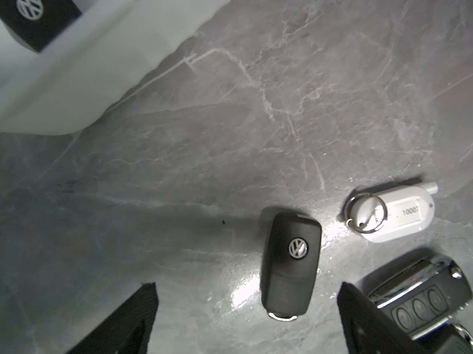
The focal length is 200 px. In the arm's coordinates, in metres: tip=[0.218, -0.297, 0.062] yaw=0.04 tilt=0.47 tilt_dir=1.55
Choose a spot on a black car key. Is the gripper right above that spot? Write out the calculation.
Black car key: pixel (289, 262)
Spot straight below the gripper: (250, 252)
Offset right in the picture ≈ 0.025 m
Offset up in the picture ≈ -0.001 m
Picture right, in the arm's axes = (cos(yaw), sin(yaw)) = (cos(0.04), sin(0.04)) = (0.999, 0.040)
Picture up, in the arm's axes = (-sin(yaw), cos(yaw)) = (-0.040, 0.999)
Move = offset right × picture right + offset up × picture up = 0.025 × (0.999, 0.040) + (-0.001) × (-0.040, 0.999) = (0.025, 0.000) m
New position = tip + move = (0.218, -0.297) + (0.025, 0.000) = (0.243, -0.297) m
Distance to move = √(0.025² + 0.000²) = 0.025 m
Lined up (within 0.02 m)? 0.025 ≥ 0.02, so no
